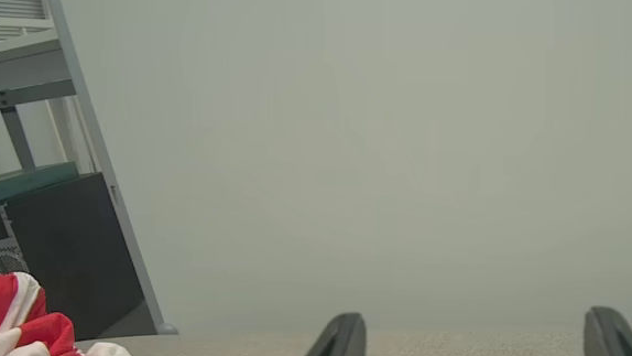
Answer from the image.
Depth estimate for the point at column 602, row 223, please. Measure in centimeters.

It's 69.1 cm away.

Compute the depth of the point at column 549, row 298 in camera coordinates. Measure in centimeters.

The point at column 549, row 298 sits about 74.3 cm away.

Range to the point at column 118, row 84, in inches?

It's roughly 39.5 in from the lens.

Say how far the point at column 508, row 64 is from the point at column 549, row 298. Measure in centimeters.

About 33.6 cm.

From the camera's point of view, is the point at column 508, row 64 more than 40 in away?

no

